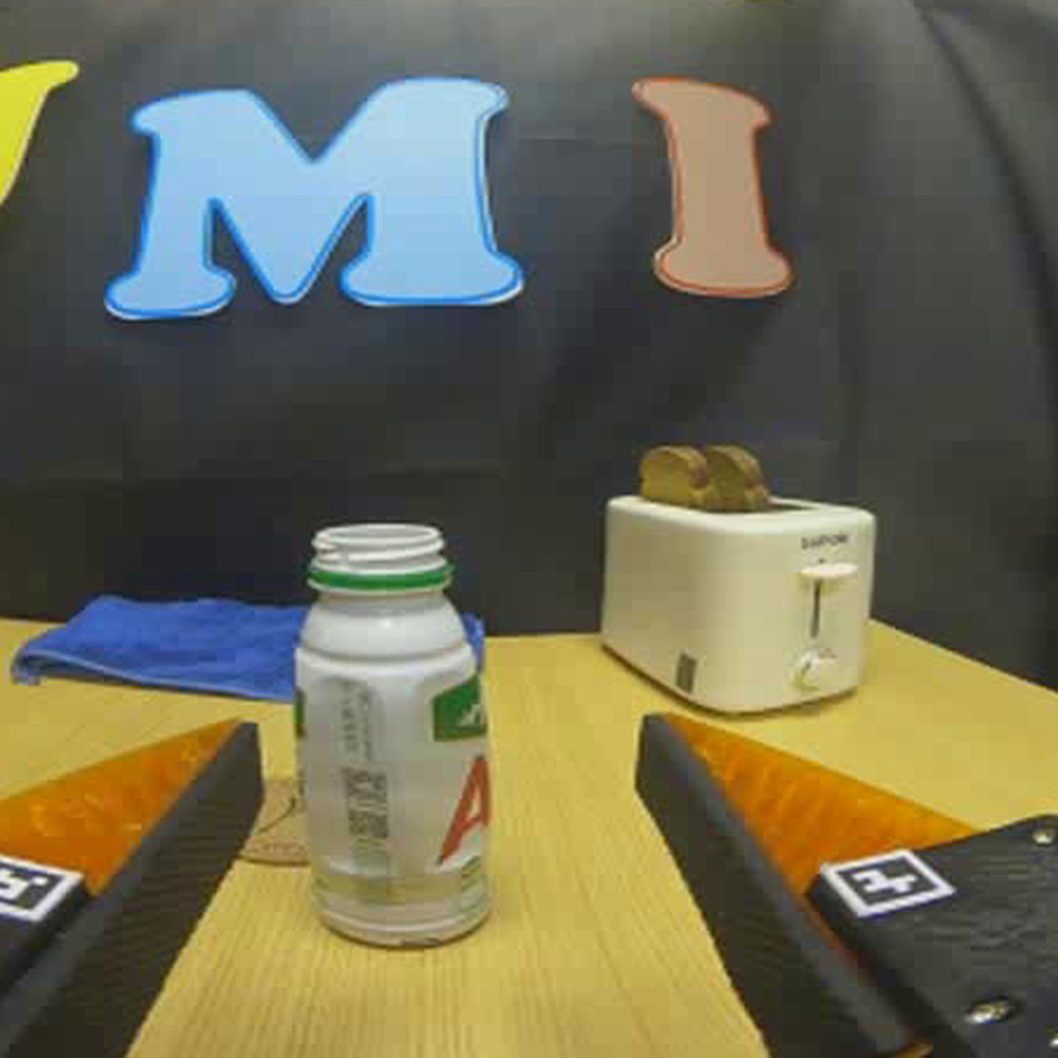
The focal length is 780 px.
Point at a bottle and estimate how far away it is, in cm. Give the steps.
Position in the image: (397, 778)
Edges: (299, 742), (484, 728)
Size in pixels = sqrt((484 - 299)^2 + (742 - 728)^2) = 186 px
Real size ≈ 5.1 cm
Distance = focal length * real size / size in pixels = 780 * 5.1 / 186 = 21.4 cm
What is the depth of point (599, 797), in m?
0.333
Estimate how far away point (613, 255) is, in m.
0.615
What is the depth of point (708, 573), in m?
0.413
